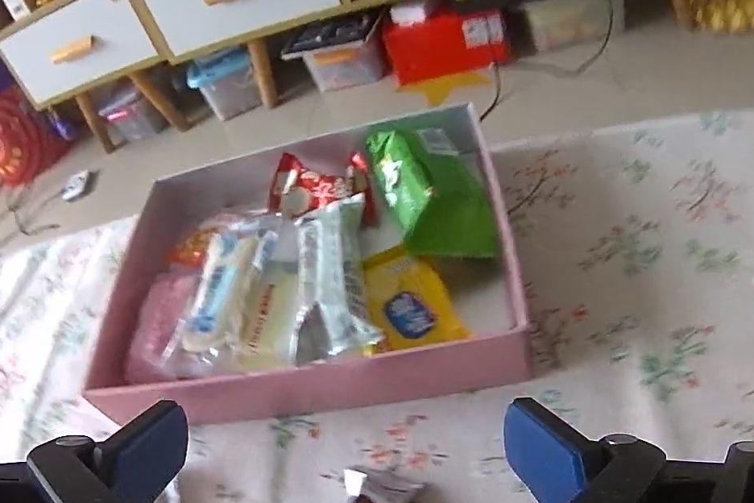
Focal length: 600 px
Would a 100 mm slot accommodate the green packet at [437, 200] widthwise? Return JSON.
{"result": true}

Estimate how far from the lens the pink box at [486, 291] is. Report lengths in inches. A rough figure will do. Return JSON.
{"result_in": 14}

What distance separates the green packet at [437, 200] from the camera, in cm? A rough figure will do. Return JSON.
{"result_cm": 34}

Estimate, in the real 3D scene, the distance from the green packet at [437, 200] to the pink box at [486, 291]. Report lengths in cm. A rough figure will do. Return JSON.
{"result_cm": 6}

